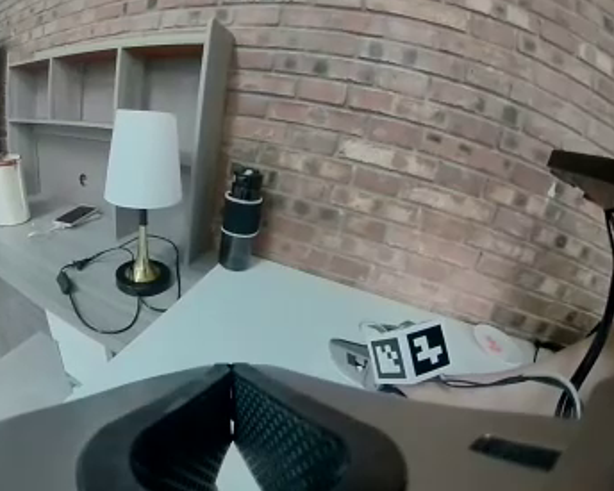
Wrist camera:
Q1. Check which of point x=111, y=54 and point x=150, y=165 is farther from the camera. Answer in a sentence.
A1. Of point x=111, y=54 and point x=150, y=165, the one sitting further away is point x=111, y=54.

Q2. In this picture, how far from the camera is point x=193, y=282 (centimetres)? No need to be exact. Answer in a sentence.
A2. Seen from the camera, point x=193, y=282 lies at a depth of 60 centimeters.

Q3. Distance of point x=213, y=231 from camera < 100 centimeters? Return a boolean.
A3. true

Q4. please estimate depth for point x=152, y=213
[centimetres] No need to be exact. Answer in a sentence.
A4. Looking through the camera, point x=152, y=213 is about 73 centimeters away.

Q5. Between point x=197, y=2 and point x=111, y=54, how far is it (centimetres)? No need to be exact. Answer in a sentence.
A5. The distance from point x=111, y=54 to point x=197, y=2 is 28 centimeters.

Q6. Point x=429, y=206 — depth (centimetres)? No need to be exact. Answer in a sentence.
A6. The camera is separated from point x=429, y=206 by 65 centimeters.

